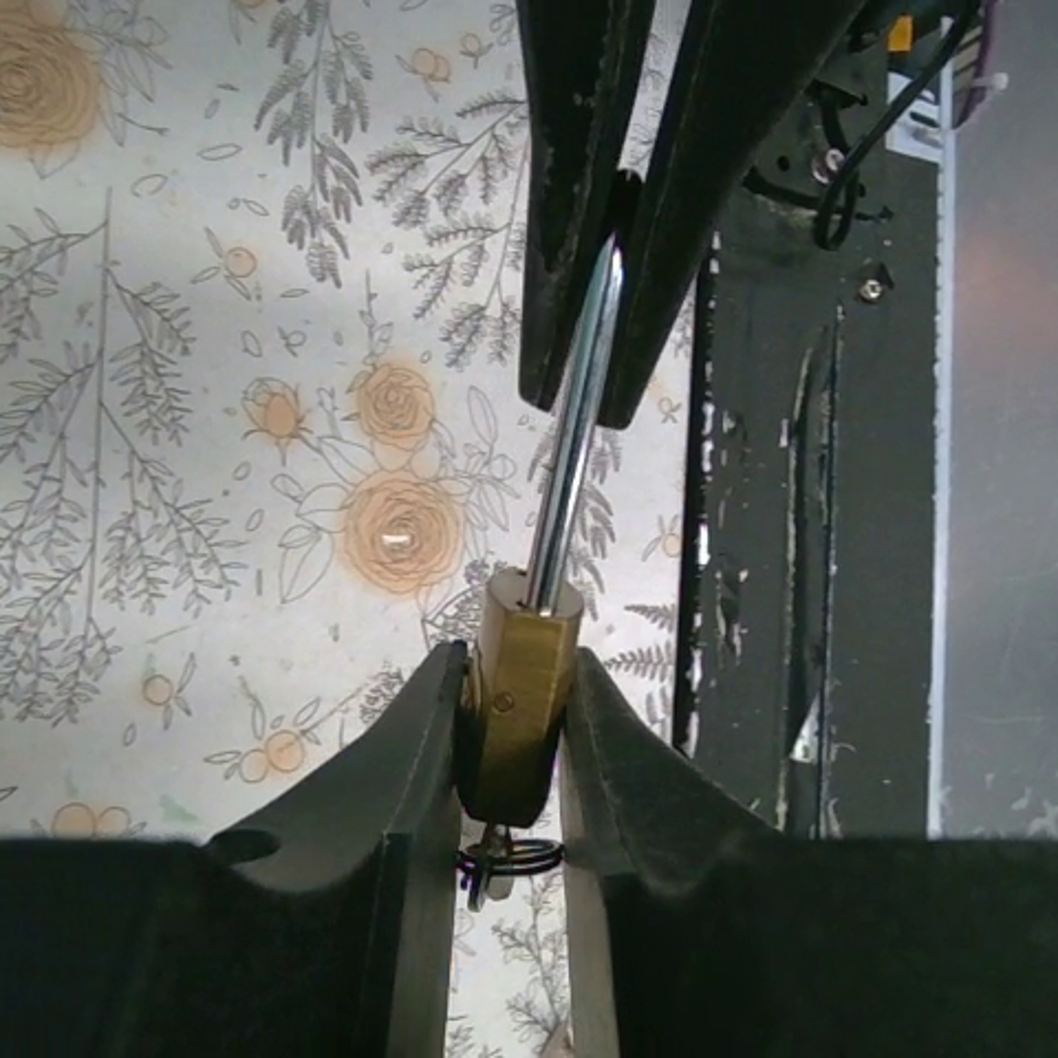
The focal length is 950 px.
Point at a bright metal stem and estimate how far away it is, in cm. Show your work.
Position in the image: (580, 408)
Opposite edges: (539, 611), (613, 237)
Apparent size = sqrt((613 - 539)^2 + (611 - 237)^2) = 381 px
True size: about 4.4 cm
Depth = focal length * true size / apparent size = 950 * 4.4 / 381 = 11.0 cm
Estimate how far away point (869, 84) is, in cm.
39.5
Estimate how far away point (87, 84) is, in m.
0.277
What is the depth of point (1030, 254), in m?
0.446
